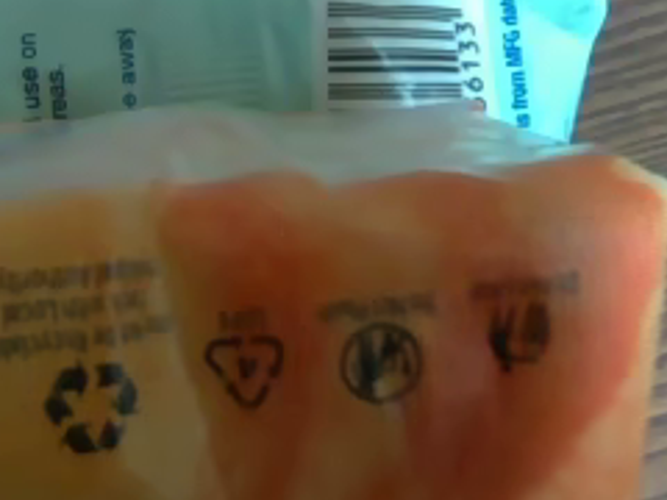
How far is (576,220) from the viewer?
6.6 cm

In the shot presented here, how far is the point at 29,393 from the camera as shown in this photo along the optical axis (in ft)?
0.20

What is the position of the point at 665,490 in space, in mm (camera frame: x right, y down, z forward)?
(78, 57, 236)

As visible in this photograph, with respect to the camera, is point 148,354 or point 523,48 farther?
point 523,48

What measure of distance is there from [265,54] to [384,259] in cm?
2.8

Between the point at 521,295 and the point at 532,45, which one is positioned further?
the point at 532,45

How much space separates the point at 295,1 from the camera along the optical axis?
8.2 cm

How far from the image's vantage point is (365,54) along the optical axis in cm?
8.2

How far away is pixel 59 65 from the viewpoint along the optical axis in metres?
0.08

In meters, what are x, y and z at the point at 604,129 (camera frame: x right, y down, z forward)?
(0.056, -0.026, 0.200)

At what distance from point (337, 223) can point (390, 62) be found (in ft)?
0.08

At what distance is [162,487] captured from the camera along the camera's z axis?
0.06 meters

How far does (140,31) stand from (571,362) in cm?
4.7

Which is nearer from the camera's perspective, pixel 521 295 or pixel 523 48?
pixel 521 295

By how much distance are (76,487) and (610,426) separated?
37 millimetres

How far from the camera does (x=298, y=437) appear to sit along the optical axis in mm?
63

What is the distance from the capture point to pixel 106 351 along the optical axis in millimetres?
61

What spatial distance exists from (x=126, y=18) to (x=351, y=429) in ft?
0.14

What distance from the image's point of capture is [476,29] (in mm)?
85

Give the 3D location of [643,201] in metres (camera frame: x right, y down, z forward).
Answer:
(0.022, -0.004, 0.069)
